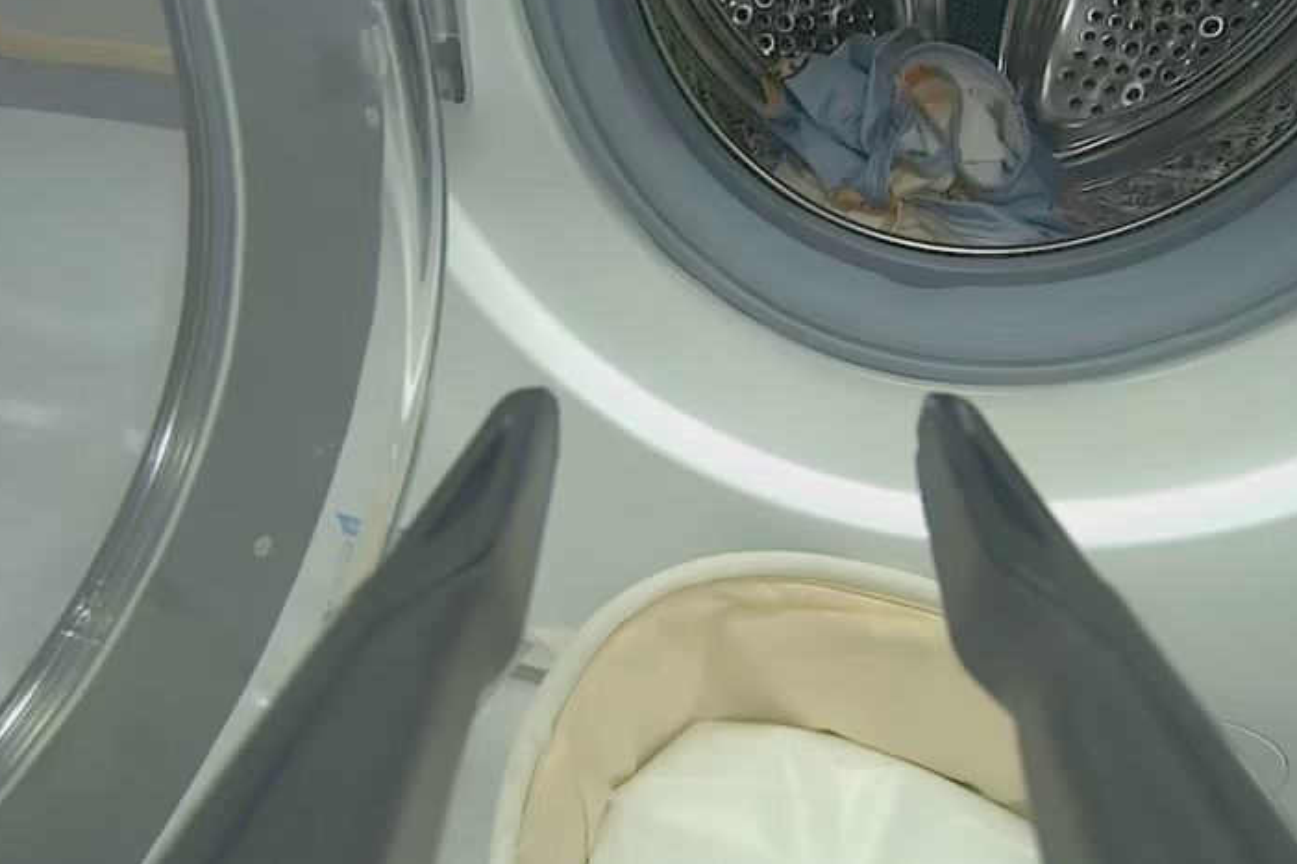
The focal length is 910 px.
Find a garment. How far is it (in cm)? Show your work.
Location: (898, 115)
Opposite edges: (783, 86), (1065, 193)
Size in the image = √((1065 − 783)² + (193 − 86)²) = 302 px
Actual size ≈ 15.6 cm
Distance from the camera = focal length × actual size ÷ size in the image = 910 × 15.6 ÷ 302 = 47.0 cm
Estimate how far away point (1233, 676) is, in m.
0.426
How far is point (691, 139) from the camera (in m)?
0.378
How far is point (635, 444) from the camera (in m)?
0.406
